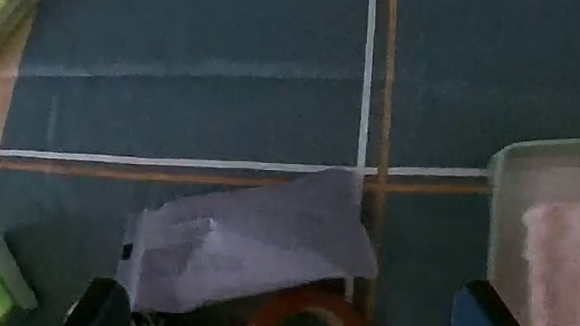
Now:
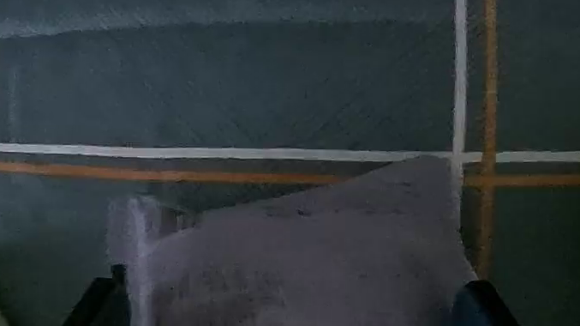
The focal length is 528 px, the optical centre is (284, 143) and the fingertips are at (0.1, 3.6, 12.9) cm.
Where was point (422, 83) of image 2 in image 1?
[338, 119]
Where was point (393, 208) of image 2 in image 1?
[313, 204]
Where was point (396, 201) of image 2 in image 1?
[315, 199]
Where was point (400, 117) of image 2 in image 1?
[321, 142]
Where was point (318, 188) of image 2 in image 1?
[260, 188]
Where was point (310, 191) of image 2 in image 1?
[254, 190]
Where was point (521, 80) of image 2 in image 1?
[411, 118]
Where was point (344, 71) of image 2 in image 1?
[284, 110]
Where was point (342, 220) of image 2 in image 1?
[275, 211]
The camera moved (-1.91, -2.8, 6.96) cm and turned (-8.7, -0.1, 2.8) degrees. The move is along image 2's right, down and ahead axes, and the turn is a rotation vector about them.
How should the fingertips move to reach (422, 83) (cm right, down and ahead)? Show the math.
In image 1: (338, 119)
Lens distortion: small
With the camera's turn undone = (338, 119) rotated by (8.7, 0.1, -2.8) degrees = (337, 35)
Parallax in x = 337 - 422 = -85 px
Pixels from centre = 337 - 284 = 53 px
Depth = (focal length * move right - pixels from centre * move ahead) / parallax = (528 * (-1.91) - 53 * 6.96) / (-85) = (-1008.48 - 368.88) / (-85) = -1377.36 / (-85) = 16.2 cm
Right of the camera ≈ 4.4 cm
Down from the camera ≈ -1.9 cm
From the fingertips = (right, down, depth) - fingertips = (4.4, -1.9, 16.2) - (0.1, 3.6, 12.9) = (4.3, -5.5, 3.3) cm
If I closed now, would that point be between the fingertips? no
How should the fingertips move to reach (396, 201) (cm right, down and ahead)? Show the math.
In image 1: (315, 199)
Lens distortion: small
With the camera's turn undone = (315, 199) rotated by (8.7, 0.1, -2.8) degrees = (317, 117)
Parallax in y = 117 - 201 = -84 px
Pixels from centre = 117 - 143 = -26 px
Depth = (focal length * move down - pixels from centre * move ahead) / parallax = (528 * (-2.8) - (-26) * 6.96) / (-84) = (-1478.4 - (-180.96)) / (-84) = -1297.44 / (-84) = 15.4 cm
Right of the camera = (x - centre x) * depth / focal length = (396 - 284) * 15.4 / 528 = 3.3 cm
Down from the camera = (y - centre y) * depth / focal length = (201 - 143) * 15.4 / 528 = 1.7 cm
From the fingertips = (right, down, depth) - fingertips = (3.3, 1.7, 15.4) - (0.1, 3.6, 12.9) = (3.2, -1.9, 2.5) cm
If I closed now, would that point be between the fingertips? no
